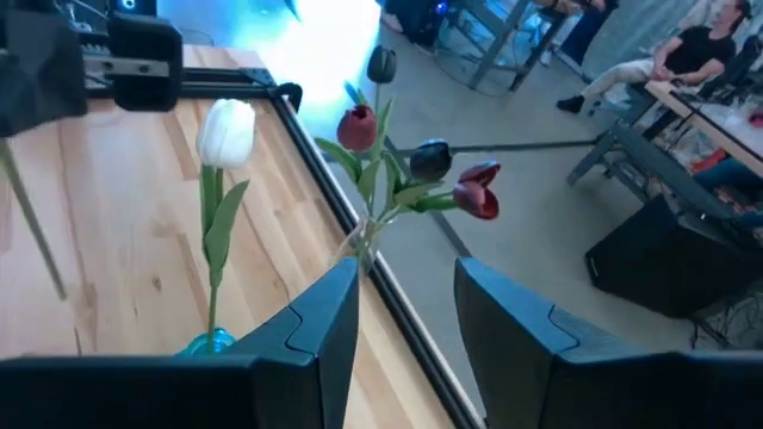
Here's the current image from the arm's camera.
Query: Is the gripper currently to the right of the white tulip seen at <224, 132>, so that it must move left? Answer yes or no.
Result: Yes
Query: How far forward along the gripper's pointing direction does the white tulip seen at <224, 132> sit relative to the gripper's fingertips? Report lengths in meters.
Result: About 0.151 meters
